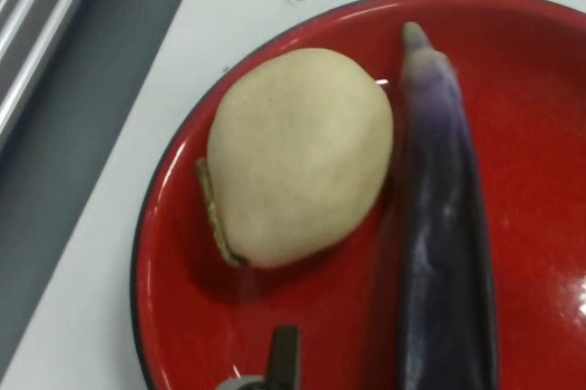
Does the purple eggplant located at (445, 282) or the red plate located at (556, 136) sit farther from the camera? the red plate
Can the hand, opened 10 centimetres, get around the pale yellow pear located at (296, 156)? (Y/N) Y
What distance is the pale yellow pear located at (296, 156) from the camera at? 24.9 centimetres
How far is the purple eggplant located at (445, 282) to the pale yellow pear located at (296, 156)? 7.2 centimetres
